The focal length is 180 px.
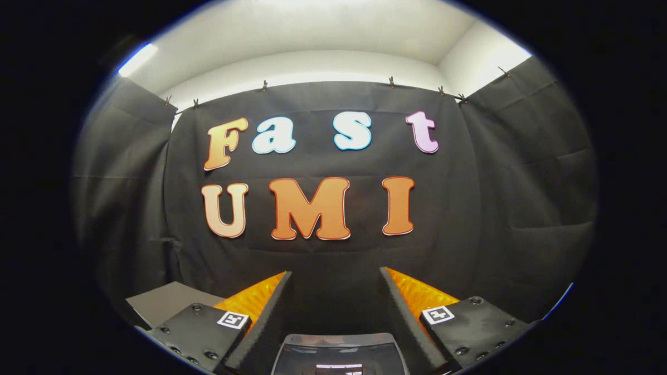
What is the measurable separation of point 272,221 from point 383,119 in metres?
0.850

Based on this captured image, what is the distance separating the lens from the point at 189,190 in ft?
2.773

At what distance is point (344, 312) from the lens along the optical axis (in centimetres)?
73.1

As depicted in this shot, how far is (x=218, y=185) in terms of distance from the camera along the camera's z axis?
0.840 metres

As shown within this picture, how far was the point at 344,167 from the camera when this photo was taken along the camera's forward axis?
2.799ft

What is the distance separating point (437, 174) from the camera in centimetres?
87.4

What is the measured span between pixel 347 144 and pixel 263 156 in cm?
43.3

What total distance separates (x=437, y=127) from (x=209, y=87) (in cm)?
190.1

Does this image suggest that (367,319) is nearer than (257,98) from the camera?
Yes

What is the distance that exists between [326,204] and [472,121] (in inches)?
48.94

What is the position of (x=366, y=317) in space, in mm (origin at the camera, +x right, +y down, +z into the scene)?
(181, 798, 728)

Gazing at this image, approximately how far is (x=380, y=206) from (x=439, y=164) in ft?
1.486

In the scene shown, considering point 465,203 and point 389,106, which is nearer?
point 465,203

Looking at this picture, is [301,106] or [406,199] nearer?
[406,199]

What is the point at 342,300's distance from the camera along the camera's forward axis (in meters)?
0.742

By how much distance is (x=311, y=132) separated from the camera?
91.5 centimetres

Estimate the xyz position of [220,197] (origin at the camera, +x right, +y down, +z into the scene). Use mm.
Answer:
(-593, 50, 828)

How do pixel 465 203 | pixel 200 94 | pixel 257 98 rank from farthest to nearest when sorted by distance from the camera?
pixel 200 94, pixel 257 98, pixel 465 203

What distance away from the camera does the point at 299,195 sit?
809mm

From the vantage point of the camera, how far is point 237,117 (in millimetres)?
951

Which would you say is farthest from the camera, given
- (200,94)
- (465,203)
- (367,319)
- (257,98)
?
(200,94)

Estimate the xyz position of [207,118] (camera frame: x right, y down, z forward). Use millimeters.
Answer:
(-855, -555, 943)

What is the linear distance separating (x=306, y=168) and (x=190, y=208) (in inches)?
29.47
